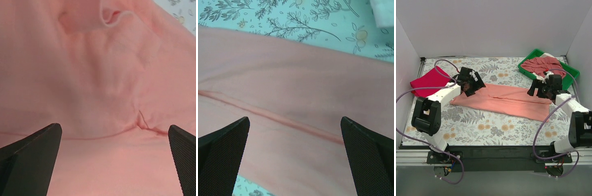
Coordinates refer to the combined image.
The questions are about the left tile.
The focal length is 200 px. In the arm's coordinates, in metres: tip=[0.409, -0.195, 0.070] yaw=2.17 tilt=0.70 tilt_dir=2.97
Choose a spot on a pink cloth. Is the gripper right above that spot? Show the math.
Pink cloth: pixel (109, 83)
Where the gripper would land: (87, 106)
Gap right in the image: about 0.023 m
Gap up in the image: about 0.021 m
Image right, in the arm's axes = (cos(yaw), sin(yaw)) = (cos(2.17), sin(2.17)) = (-0.564, 0.826)
Image up, in the arm's axes = (-sin(yaw), cos(yaw)) = (-0.826, -0.564)
Move = gap right * image right + gap up * image up = 0.023 * (-0.564, 0.826) + 0.021 * (-0.826, -0.564) = (-0.030, 0.007) m
Goal = tip + move = (0.409, -0.195) + (-0.030, 0.007) = (0.379, -0.188) m
Length of the move = sqrt((-0.030)^2 + 0.007^2) = 0.031 m
Lined up (within 0.02 m)? 0.031 >= 0.02, so no
